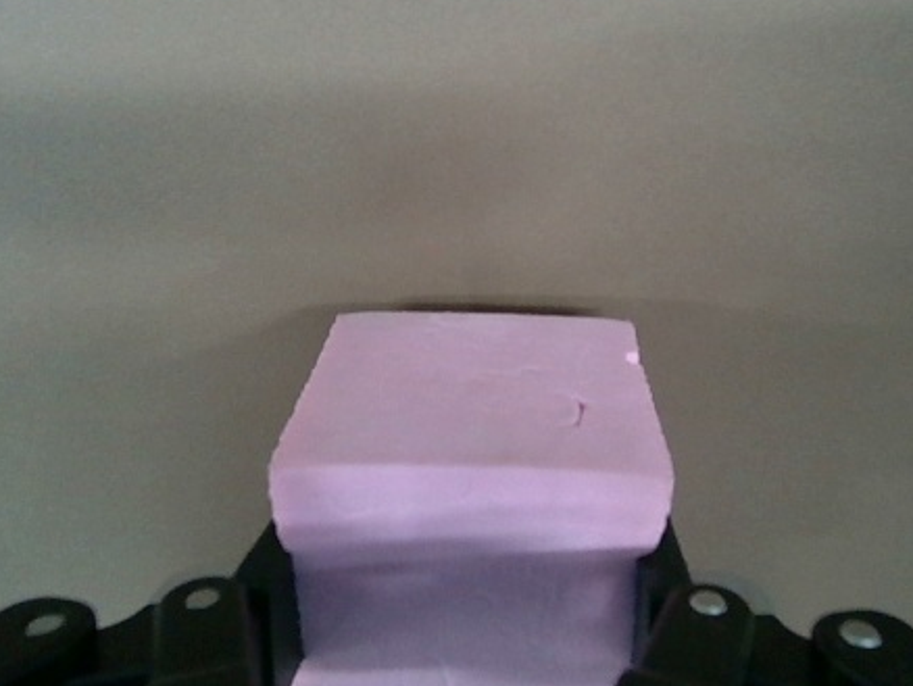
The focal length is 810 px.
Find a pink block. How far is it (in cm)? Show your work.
Pixel: (472, 476)
Edges: (278, 524), (663, 524)
Span in pixels = 663 - 278 = 385 px
Real span ~ 6.1 cm
Distance from the camera = focal length * real span / span in pixels = 810 * 6.1 / 385 = 12.8 cm
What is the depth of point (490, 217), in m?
0.181
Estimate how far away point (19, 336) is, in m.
0.187
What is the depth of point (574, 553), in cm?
13.1
